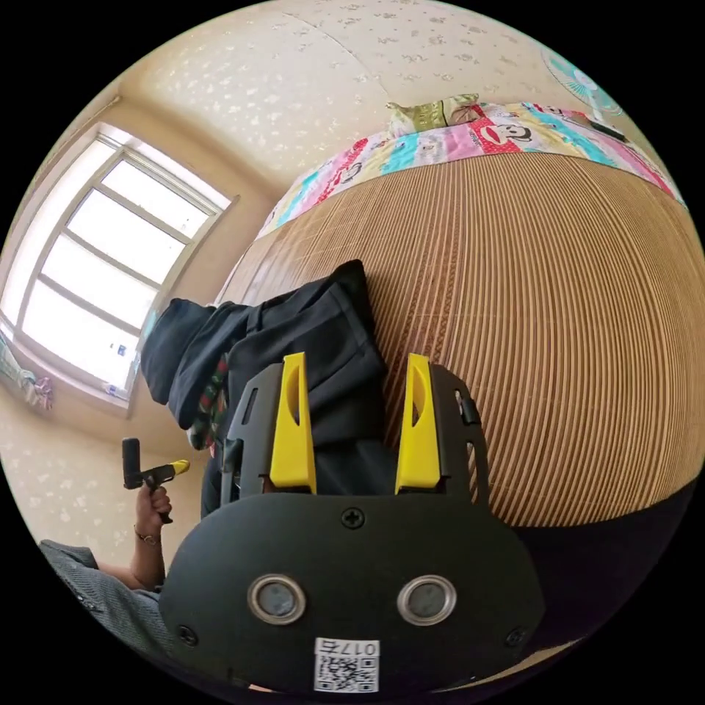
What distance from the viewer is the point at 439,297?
0.884 ft

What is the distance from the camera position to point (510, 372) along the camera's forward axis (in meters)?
0.186

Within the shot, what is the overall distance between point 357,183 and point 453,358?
2.400ft

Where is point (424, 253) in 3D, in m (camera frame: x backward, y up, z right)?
(-0.313, 0.181, 0.126)

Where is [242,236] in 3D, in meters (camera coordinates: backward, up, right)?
(-1.405, 1.034, -0.917)

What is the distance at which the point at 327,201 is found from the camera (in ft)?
2.128

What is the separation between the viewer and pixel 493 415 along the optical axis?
18.3 cm

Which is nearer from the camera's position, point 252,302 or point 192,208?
point 252,302

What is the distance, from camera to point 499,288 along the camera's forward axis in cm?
22.0

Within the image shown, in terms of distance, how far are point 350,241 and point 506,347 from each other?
0.405 meters

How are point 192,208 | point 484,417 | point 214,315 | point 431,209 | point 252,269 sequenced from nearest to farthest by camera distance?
point 484,417, point 431,209, point 214,315, point 252,269, point 192,208

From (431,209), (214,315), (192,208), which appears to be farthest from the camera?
(192,208)

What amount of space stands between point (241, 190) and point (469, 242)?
201.5cm

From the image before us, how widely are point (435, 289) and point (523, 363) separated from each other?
0.160 meters

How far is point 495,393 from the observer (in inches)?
7.47

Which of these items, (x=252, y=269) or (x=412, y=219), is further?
(x=252, y=269)

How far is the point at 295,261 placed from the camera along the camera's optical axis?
56.9 cm

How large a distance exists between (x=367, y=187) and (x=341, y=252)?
1.053 ft

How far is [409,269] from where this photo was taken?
0.319 m

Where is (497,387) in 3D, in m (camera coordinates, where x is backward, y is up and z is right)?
(-0.190, -0.031, 0.160)

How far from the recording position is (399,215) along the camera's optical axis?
1.278ft

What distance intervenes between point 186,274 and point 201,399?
1.352 metres

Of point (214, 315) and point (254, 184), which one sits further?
point (254, 184)
